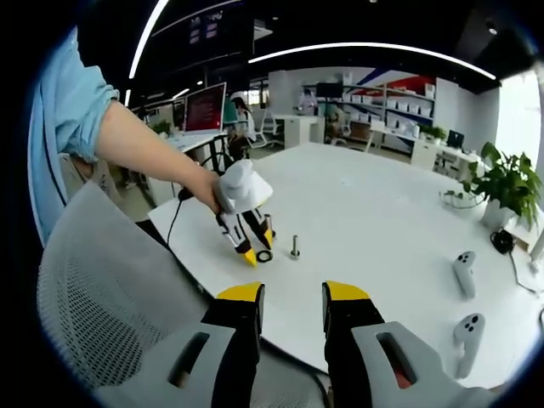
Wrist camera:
Input: is point (362, 162) behind point (388, 263) depth-wise
Output: yes
Input: Has point (286, 246) got more than 7 inches of space between it and the camera?
Output: yes
Input: Tell me how far it is between point (388, 263) and point (362, 162).
Output: about 27.7 inches
Input: closer one? point (273, 162) / point (312, 297)
Output: point (312, 297)
Input: Along the viewing direction, how far away is point (324, 94)?
Output: about 138.0 inches
Input: How far apart are point (390, 305) and point (312, 297) in real space, point to point?
Output: about 5.8 inches
